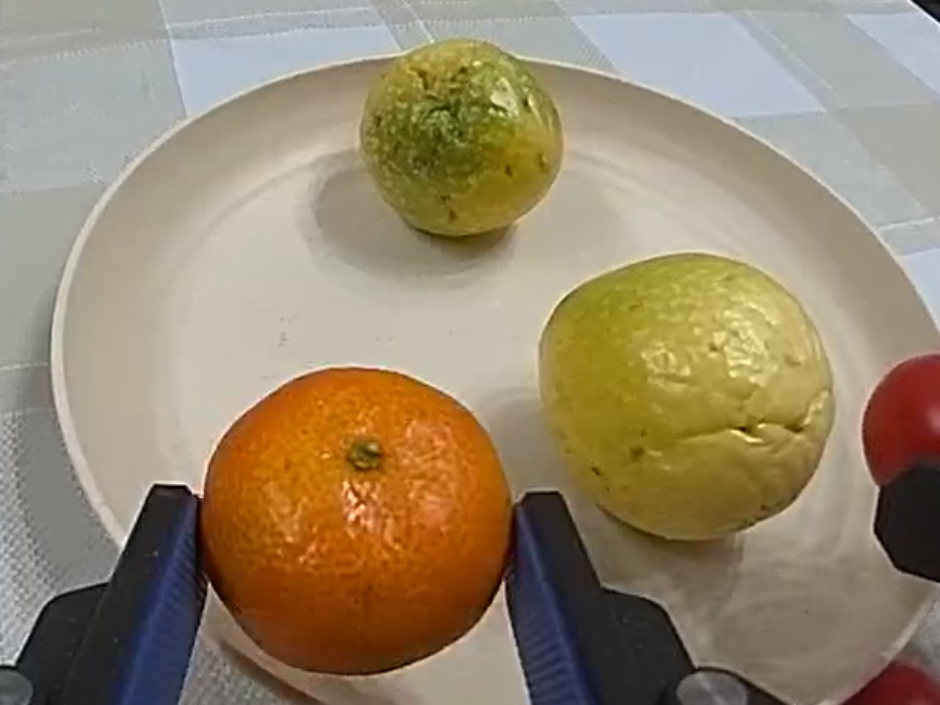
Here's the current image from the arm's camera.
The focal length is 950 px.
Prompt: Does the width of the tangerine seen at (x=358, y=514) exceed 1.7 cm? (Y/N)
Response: Y

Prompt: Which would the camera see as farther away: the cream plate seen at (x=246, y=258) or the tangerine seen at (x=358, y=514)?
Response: the cream plate

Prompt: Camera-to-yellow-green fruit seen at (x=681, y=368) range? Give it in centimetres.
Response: 17.8 cm

